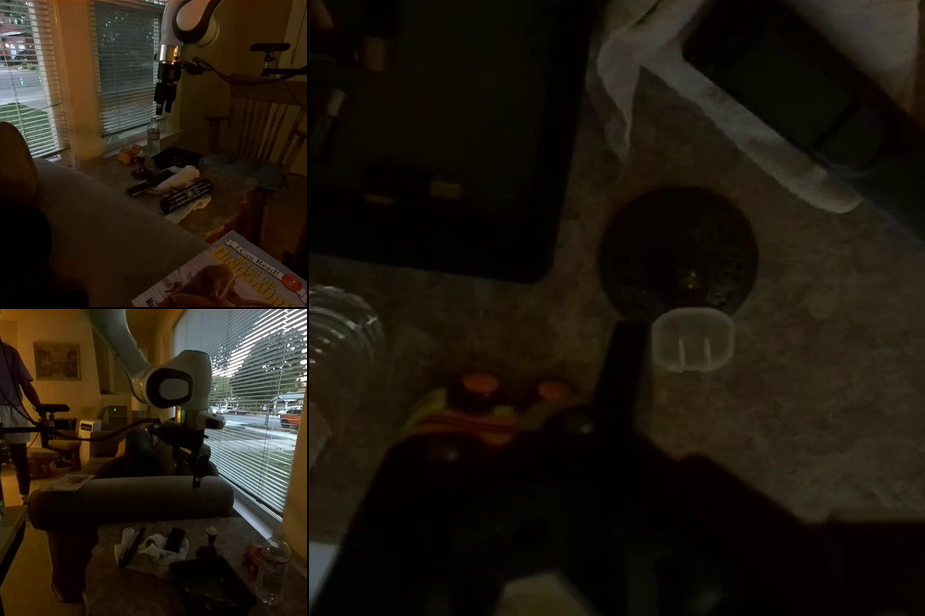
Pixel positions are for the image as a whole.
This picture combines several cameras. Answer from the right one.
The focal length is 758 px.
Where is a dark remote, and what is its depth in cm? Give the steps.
Location: (835, 111)
Edge pixels: (800, 152), (867, 77)
Apparent span = √((867 - 800)² + (152 - 77)²) = 101 px
Actual span ≈ 5.0 cm
Distance = focal length · actual span / apparent span = 758 · 5.0 / 101 = 37.5 cm
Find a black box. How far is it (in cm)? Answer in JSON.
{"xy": [572, 111], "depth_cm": 36.3}
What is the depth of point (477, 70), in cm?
38.7
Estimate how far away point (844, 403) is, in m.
0.504
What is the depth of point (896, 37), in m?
0.366
